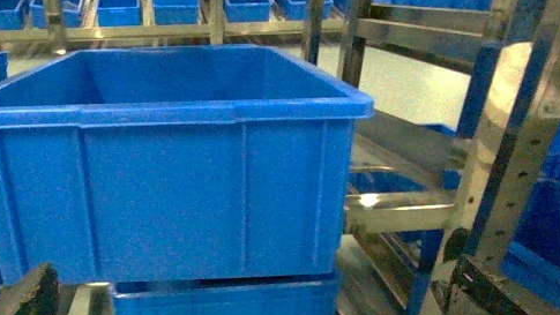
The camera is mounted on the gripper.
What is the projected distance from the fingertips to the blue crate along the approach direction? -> 26.2 centimetres in the pointing direction.
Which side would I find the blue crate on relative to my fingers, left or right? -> That's left.
